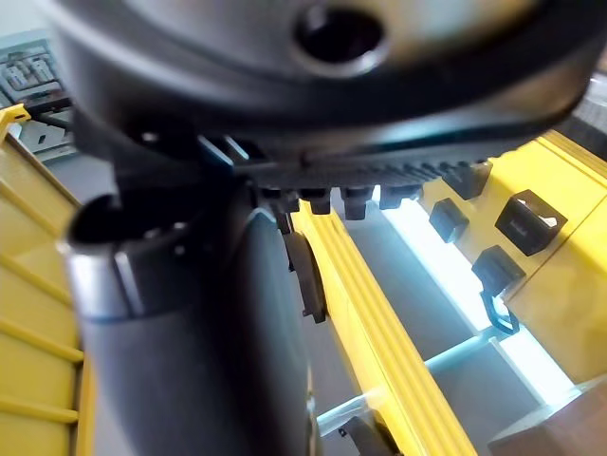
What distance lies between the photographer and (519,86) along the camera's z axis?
0.05 metres

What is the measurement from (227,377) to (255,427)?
0.051 feet

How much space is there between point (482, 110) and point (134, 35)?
0.06 meters

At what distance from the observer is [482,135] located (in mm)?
54

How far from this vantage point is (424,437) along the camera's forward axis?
285mm

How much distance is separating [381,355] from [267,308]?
0.994 feet

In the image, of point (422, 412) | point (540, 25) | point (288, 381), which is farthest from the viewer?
point (422, 412)

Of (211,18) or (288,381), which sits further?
(288,381)

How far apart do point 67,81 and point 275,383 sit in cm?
7.1

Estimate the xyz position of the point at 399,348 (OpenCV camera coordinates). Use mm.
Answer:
(104, 129, 329)

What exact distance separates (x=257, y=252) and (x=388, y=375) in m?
0.31

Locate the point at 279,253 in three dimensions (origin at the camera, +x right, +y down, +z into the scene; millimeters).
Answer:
(-8, 5, 75)

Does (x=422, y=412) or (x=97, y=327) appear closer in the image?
(x=97, y=327)

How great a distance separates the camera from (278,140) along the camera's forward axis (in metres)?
0.06

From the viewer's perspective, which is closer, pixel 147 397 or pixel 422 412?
pixel 147 397

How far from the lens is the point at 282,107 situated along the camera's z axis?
49 millimetres

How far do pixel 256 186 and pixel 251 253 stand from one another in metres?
0.02

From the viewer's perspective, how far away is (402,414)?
12.00 inches

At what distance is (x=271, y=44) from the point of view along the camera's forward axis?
0.145 ft

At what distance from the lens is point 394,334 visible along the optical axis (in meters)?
0.34

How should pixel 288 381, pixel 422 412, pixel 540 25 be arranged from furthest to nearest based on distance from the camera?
pixel 422 412 → pixel 288 381 → pixel 540 25

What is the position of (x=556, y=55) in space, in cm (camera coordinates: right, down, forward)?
(4.0, -2.9, 4.5)

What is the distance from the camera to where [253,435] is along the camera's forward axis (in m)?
0.06
